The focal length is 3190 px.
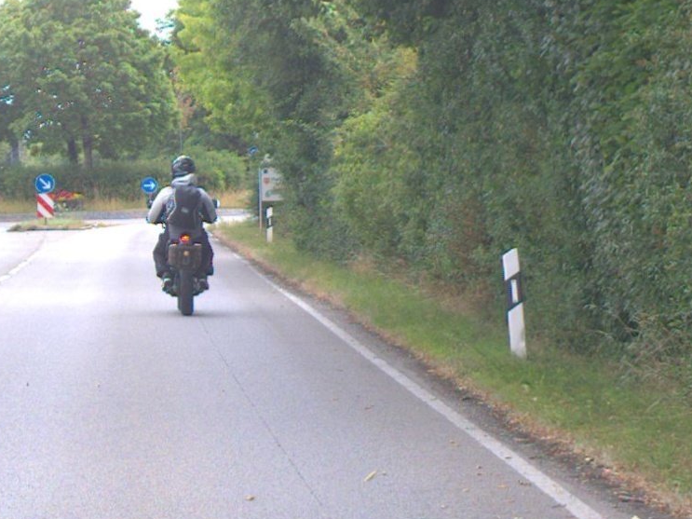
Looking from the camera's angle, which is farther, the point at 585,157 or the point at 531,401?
the point at 585,157

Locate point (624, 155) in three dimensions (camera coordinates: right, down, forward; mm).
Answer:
(2000, -744, 23150)

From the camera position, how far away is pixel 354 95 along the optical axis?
49967mm

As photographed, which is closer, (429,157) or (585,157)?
(585,157)

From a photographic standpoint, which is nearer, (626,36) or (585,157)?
(626,36)

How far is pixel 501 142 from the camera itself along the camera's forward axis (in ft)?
103

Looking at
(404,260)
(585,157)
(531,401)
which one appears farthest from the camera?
(404,260)

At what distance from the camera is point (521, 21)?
27.8m

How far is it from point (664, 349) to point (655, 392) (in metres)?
3.74

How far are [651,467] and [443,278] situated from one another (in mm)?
19974

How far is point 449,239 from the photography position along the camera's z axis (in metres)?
41.8

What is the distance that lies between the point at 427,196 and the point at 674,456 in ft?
78.6

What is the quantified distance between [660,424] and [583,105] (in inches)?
295

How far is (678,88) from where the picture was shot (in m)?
20.2

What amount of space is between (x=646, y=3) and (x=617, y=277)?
15.6 feet

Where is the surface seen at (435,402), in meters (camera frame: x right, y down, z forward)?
(0.61, 0.96, 21.87)

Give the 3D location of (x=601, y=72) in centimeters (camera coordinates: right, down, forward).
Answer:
(193, -141, 2438)

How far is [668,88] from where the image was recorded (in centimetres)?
2133

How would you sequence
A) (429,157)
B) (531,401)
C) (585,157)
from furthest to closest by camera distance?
(429,157), (585,157), (531,401)

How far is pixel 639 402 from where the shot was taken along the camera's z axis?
20544mm

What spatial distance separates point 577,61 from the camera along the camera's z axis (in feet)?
80.1

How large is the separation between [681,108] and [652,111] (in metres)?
1.84

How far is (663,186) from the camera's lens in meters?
21.7
